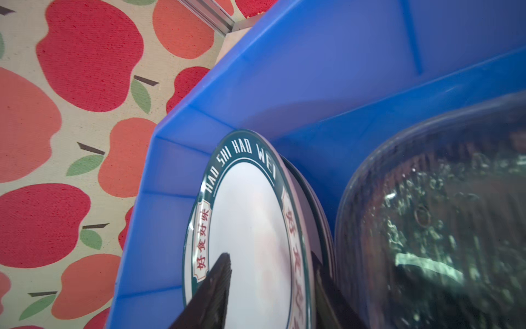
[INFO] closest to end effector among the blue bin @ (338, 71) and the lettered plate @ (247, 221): The lettered plate
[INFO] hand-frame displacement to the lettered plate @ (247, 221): 1.3 cm left, 2.4 cm down, 5.1 cm forward
